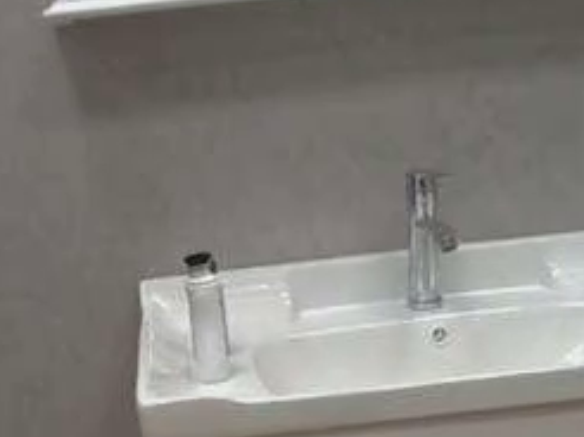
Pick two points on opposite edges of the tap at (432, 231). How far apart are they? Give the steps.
Physical size ~ 18.9 cm
Edge pixels: (431, 171), (434, 307)
Size in pixels = sqrt((434 - 431)**2 + (307 - 171)**2) = 136 px
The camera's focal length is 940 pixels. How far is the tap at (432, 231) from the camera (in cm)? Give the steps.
Depth = focal length * physical size / size in pixels = 940 * 18.9 / 136 = 130.6 cm
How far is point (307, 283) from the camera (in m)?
1.344
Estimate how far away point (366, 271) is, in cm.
134.7
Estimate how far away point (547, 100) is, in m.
1.327
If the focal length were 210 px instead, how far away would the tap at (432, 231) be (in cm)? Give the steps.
Depth = focal length * physical size / size in pixels = 210 * 18.9 / 136 = 29.2 cm
